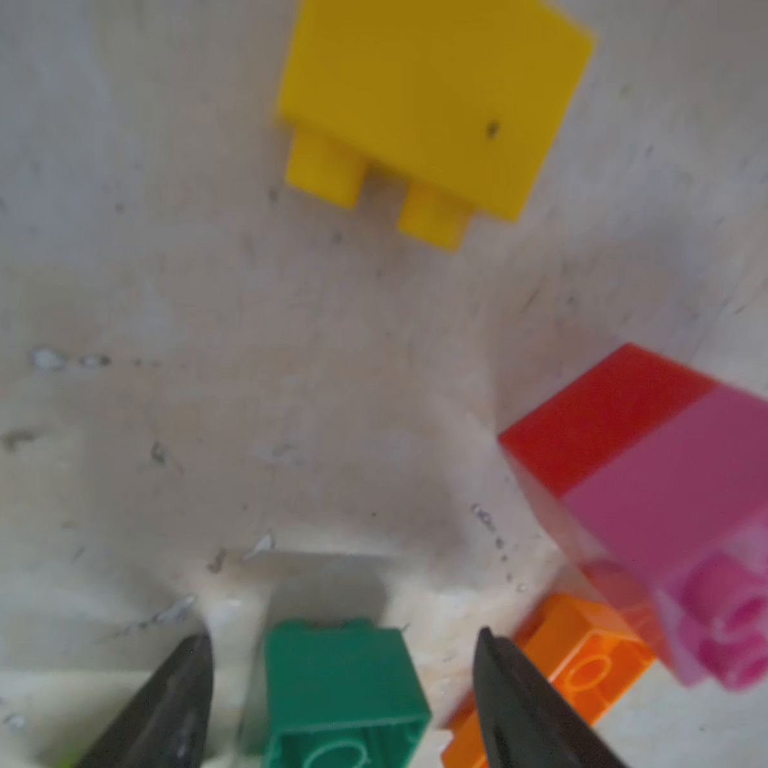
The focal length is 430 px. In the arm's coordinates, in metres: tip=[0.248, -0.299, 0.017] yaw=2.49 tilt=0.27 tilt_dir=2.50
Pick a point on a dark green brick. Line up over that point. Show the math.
Dark green brick: at (342, 692)
Where the gripper would land: (334, 651)
Gap right in the picture: about -0.001 m
Gap up in the picture: about 0.005 m (measured parallel to the ground, though from here the point appears below the landing spot)
Picture right, in the arm's axes = (cos(yaw), sin(yaw)) = (cos(2.49), sin(2.49)) = (-0.795, 0.606)
Picture up, in the arm's axes = (-sin(yaw), cos(yaw)) = (-0.606, -0.795)
Move = gap right * picture right + gap up * picture up = -0.001 * (-0.795, 0.606) + 0.005 * (-0.606, -0.795) = (-0.002, -0.005) m
Target = tip + move = (0.248, -0.299) + (-0.002, -0.005) = (0.246, -0.304) m
Length of the move = sqrt((-0.002)^2 + (-0.005)^2) = 0.005 m
Lined up before the move (within 0.02 m)? 0.005 < 0.02, so yes
